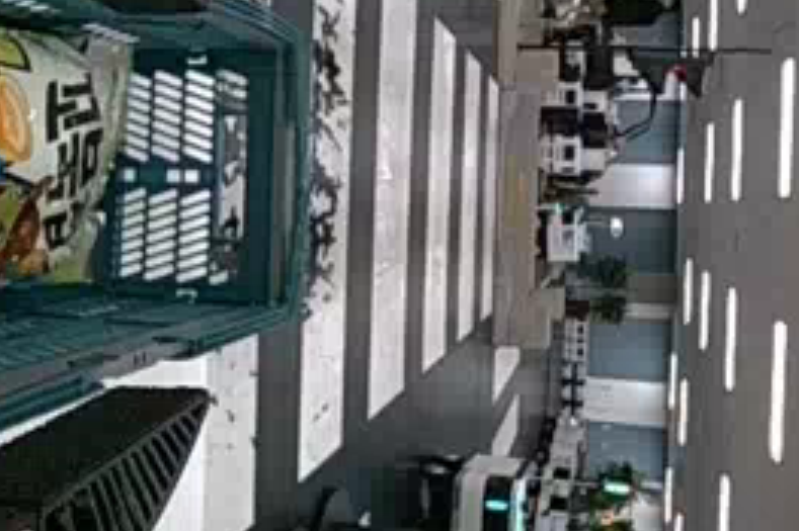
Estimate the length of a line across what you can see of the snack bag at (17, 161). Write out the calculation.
Physical size: about 14.6 cm
Edges: (16, 30), (19, 279)
Size in the image = sqrt((19 - 16)^2 + (279 - 30)^2) = 249 px
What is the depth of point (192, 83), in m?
0.49
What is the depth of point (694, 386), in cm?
1051.6
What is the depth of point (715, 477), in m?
8.47
